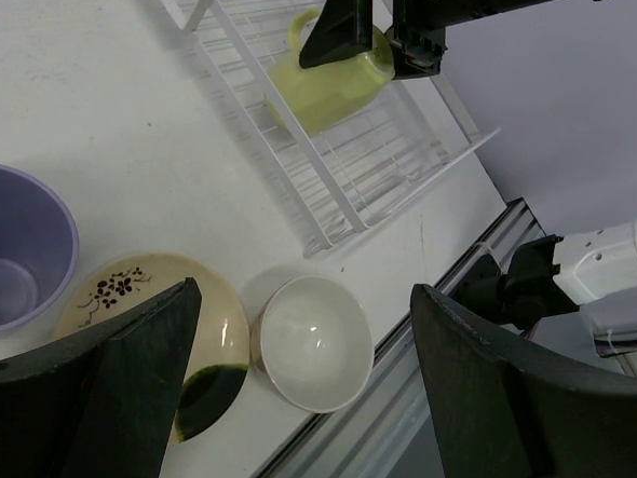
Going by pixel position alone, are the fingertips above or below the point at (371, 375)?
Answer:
above
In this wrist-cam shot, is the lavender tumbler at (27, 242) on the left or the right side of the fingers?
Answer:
left
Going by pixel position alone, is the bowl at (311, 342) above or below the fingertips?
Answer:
below
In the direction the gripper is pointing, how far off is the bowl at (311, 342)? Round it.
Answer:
about 11 centimeters
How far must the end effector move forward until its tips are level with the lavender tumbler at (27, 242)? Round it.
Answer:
about 10 centimeters
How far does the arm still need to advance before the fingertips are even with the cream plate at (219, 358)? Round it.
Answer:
about 7 centimeters
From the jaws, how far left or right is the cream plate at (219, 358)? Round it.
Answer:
8 centimeters left
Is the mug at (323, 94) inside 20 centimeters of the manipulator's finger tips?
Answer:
no
